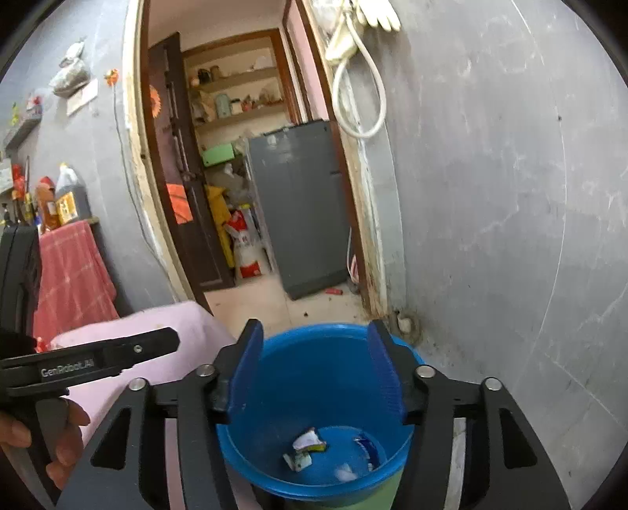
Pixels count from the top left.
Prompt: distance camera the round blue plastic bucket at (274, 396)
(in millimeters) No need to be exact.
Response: Approximately 355 mm.

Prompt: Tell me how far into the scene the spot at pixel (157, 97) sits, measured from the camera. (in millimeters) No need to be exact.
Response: 1067 mm.

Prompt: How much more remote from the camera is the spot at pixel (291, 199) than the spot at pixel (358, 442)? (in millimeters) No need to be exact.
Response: By about 713 mm.

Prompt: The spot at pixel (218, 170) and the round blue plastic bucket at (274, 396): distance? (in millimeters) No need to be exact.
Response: Best guess: 1634 mm.

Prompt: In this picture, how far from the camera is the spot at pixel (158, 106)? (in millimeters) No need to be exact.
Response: It's roughly 1100 mm from the lens.

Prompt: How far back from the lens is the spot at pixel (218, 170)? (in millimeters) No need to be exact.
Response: That's 1578 mm.

